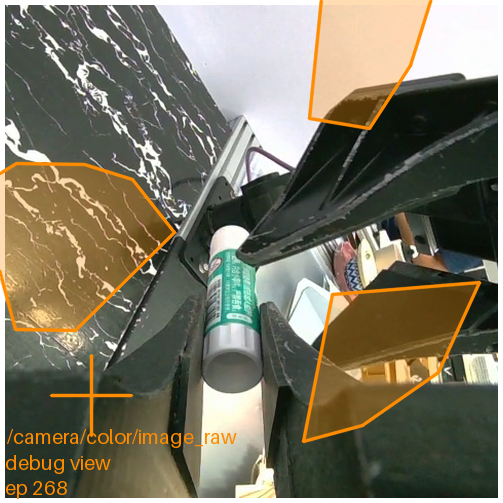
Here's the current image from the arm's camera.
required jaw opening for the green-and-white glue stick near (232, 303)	17 millimetres.
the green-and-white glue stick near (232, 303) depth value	135 millimetres.
